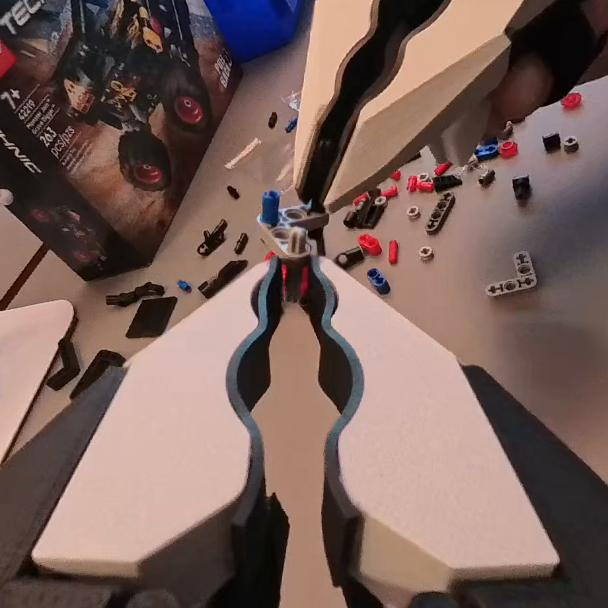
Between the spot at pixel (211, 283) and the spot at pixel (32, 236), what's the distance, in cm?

29.6 cm

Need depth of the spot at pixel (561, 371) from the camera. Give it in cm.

22.6 cm

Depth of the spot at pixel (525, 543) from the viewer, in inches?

2.6 in

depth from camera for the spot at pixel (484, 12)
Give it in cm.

14.6 cm

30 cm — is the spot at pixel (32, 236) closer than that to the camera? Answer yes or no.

no

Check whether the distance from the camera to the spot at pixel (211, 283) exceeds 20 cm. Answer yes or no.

yes

